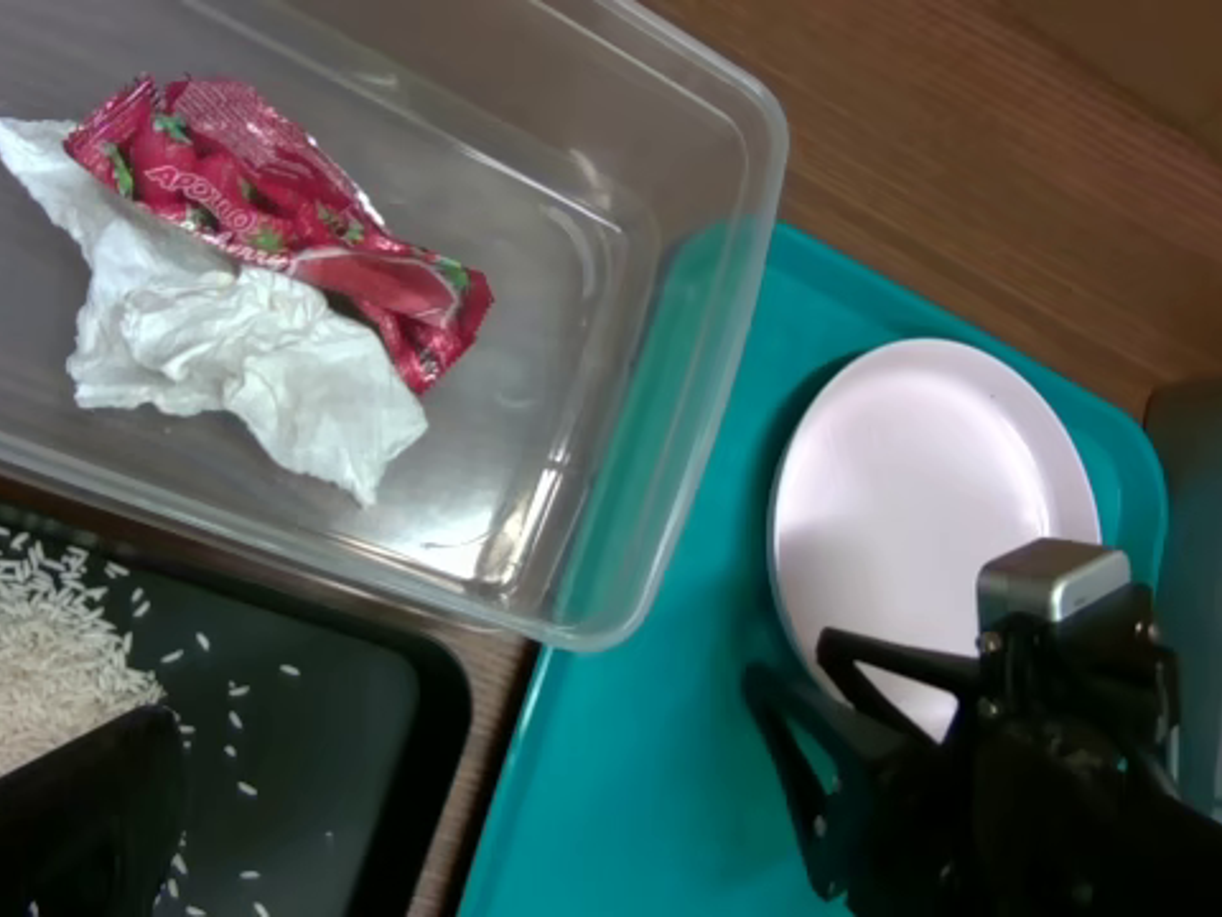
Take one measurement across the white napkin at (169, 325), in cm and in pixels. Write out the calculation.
True size ≈ 5.7 cm
Endpoints: (114, 406), (218, 255)
Size in pixels = √((218 − 114)² + (406 − 255)²) = 183 px
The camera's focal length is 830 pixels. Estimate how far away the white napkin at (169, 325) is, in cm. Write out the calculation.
Depth = focal length × true size / size in pixels = 830 × 5.7 / 183 = 25.9 cm
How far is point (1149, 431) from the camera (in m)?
0.460
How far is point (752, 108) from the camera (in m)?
0.258
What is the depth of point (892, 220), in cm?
41.2
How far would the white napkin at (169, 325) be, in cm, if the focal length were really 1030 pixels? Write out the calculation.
Depth = focal length × true size / size in pixels = 1030 × 5.7 / 183 = 32.1 cm
